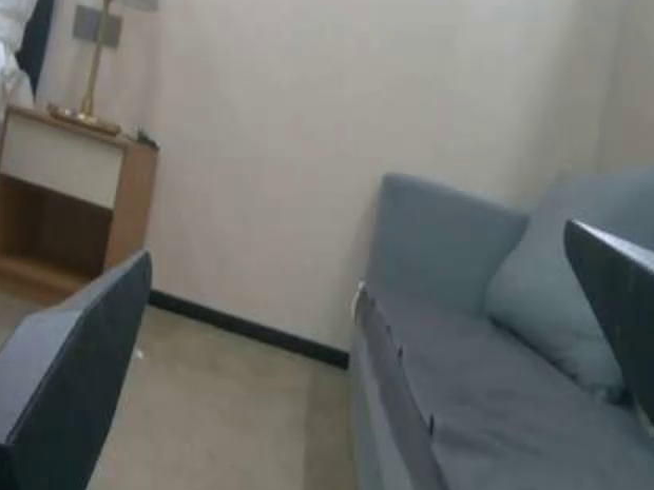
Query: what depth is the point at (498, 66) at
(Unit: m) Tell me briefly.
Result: I'd say 1.90 meters.
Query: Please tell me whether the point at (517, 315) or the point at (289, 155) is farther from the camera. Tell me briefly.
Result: The point at (289, 155) is the farther one.
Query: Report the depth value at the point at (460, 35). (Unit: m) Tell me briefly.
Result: I'd say 1.89 meters.
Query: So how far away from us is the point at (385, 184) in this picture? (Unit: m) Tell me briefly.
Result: I'd estimate 1.80 meters.
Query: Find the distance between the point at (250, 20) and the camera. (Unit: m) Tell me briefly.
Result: About 1.87 meters from the camera.
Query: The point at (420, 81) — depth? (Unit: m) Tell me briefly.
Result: It's roughly 1.90 meters from the lens.
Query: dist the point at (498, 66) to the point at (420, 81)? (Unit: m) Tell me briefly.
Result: Just about 0.29 meters.
